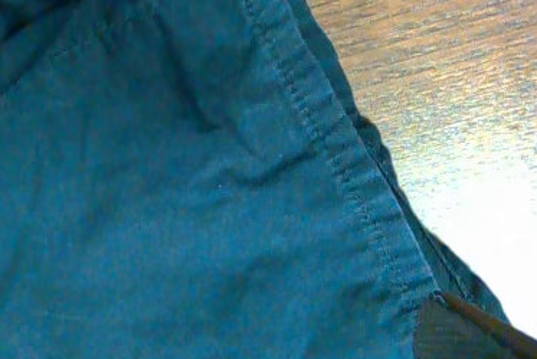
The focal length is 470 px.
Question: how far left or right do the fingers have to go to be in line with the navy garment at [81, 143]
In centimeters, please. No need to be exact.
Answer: 4 centimeters to the left

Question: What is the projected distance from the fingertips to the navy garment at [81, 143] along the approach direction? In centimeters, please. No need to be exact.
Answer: 9 centimeters

